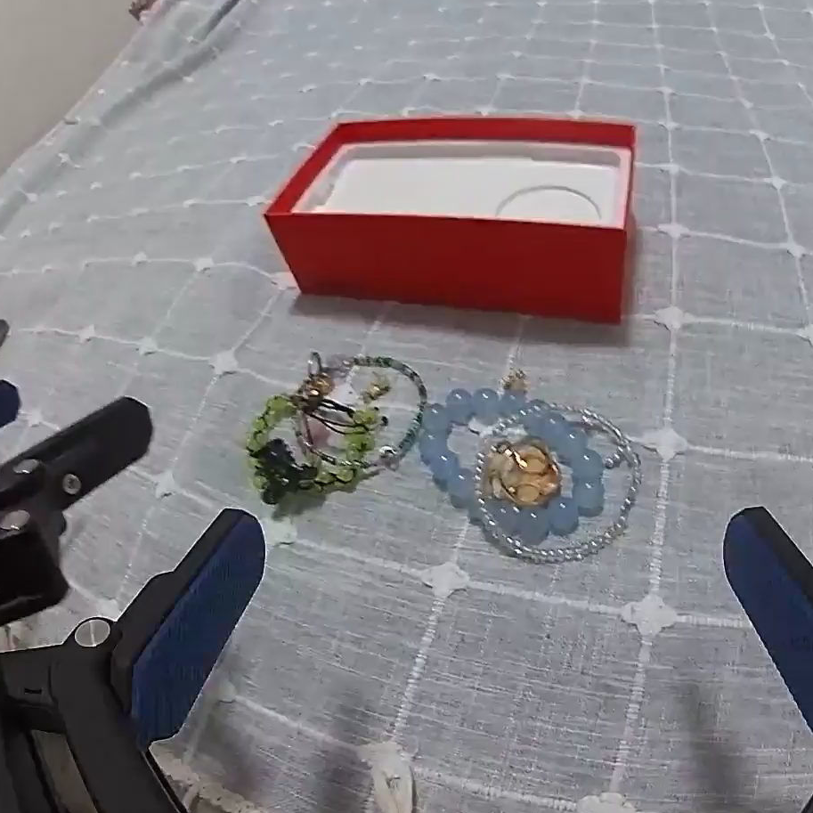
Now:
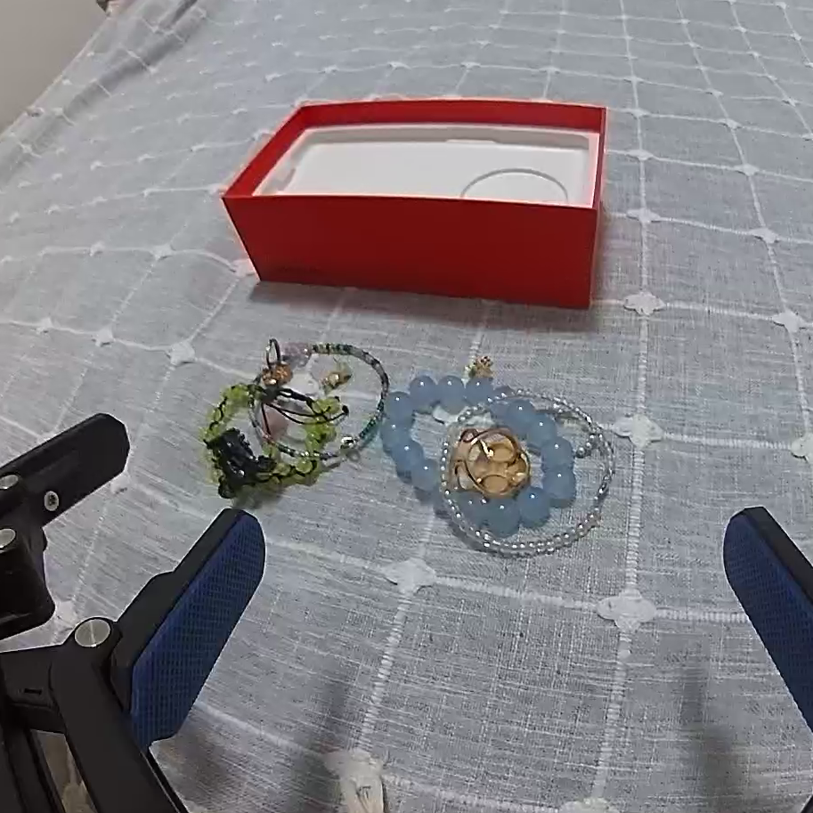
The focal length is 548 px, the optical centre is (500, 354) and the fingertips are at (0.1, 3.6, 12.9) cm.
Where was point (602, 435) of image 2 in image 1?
[630, 447]
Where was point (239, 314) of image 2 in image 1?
[281, 327]
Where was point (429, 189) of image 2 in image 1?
[465, 206]
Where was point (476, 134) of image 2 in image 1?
[511, 151]
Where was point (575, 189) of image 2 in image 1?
[607, 206]
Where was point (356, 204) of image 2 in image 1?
[394, 222]
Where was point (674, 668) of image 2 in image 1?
[692, 671]
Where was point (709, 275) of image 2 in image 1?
[737, 290]
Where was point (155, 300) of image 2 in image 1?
[198, 311]
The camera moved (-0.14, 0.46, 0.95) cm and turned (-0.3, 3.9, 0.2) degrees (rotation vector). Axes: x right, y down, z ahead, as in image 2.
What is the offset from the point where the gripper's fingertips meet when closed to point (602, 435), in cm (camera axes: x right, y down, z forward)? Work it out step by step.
Same point in image 1: (630, 447)
Lens distortion: too large to triangulate
Depth ≈ 20.3 cm
Right of the camera = (x − centre x) × depth ÷ focal length = (602 − 500) × 20.3 ÷ 548 = 3.8 cm
Down from the camera = (y − centre y) × depth ÷ focal length = (435 − 354) × 20.3 ÷ 548 = 3.0 cm
Offset = (right, down, depth) − fingertips = (3.8, 3.0, 20.3) − (0.1, 3.6, 12.9) = (3.7, -0.6, 7.4) cm
Would closing now pinch that exact spot? no
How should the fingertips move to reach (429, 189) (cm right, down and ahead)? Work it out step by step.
Same point in image 1: (465, 206)
Lens distortion: too large to triangulate
Depth ≈ 25.9 cm
Right of the camera ≈ -3.5 cm
Down from the camera ≈ -8.1 cm
Offset = (right, down, depth) − fingertips = (-3.5, -8.1, 25.9) − (0.1, 3.6, 12.9) = (-3.6, -11.7, 13.0) cm
Would closing now pinch that exact spot? no
